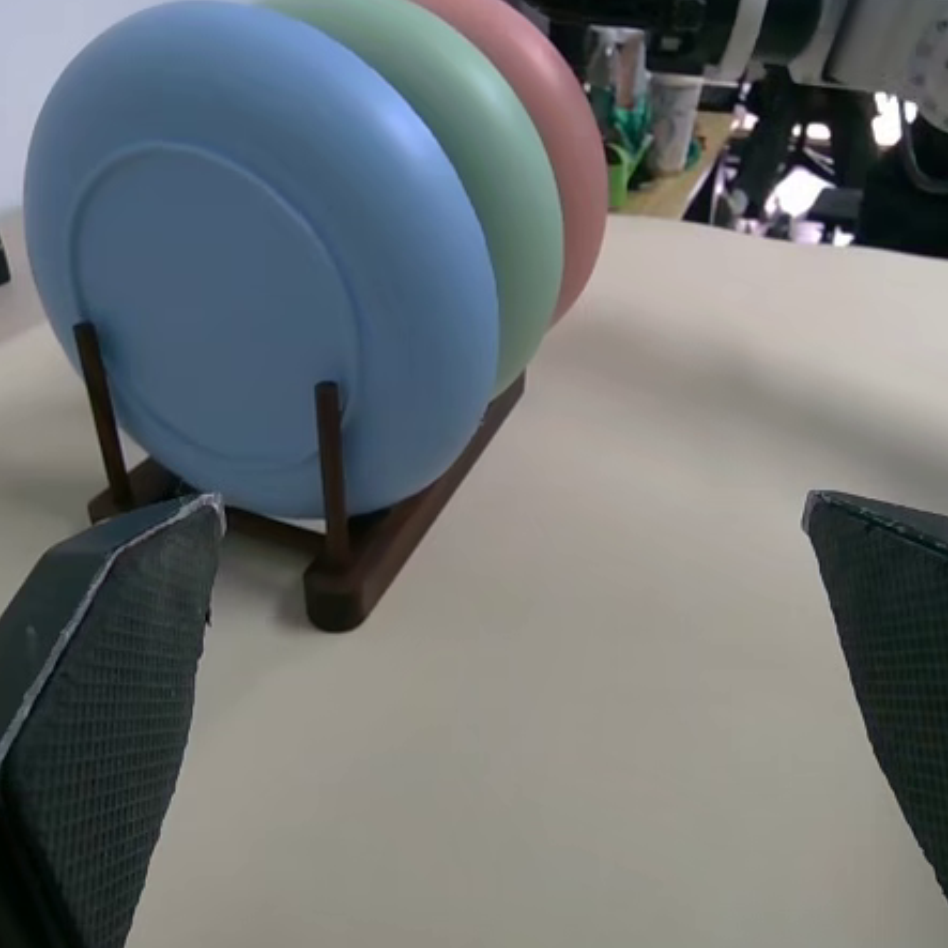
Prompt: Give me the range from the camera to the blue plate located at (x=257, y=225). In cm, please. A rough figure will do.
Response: The camera is 25cm from the blue plate located at (x=257, y=225).

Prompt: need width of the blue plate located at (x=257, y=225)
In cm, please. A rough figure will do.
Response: 17cm

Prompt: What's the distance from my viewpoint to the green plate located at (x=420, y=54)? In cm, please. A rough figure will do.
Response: It's about 28cm away.

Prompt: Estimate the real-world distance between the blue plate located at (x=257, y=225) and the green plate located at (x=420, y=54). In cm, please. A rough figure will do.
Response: Best guess: 9cm.

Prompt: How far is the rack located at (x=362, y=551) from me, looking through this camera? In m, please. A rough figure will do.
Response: Roughly 0.31m from the viewpoint.

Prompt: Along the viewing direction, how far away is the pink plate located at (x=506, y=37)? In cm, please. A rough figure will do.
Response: The pink plate located at (x=506, y=37) sits about 32cm away.

